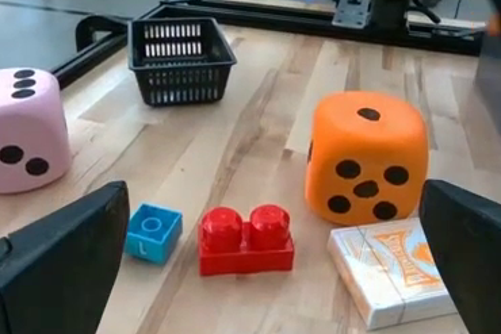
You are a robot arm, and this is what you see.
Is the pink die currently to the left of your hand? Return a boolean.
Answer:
True
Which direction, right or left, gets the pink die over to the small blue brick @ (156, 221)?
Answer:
Right
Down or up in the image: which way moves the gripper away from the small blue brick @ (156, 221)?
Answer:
Up
